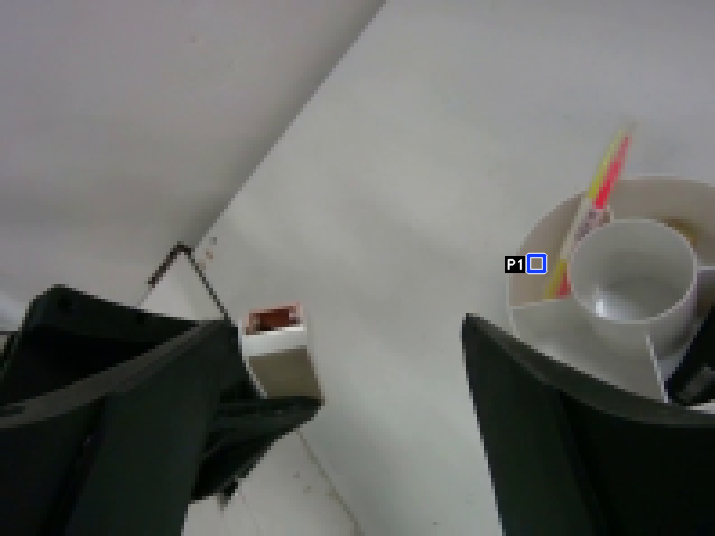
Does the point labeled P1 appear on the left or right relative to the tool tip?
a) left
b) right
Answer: b) right
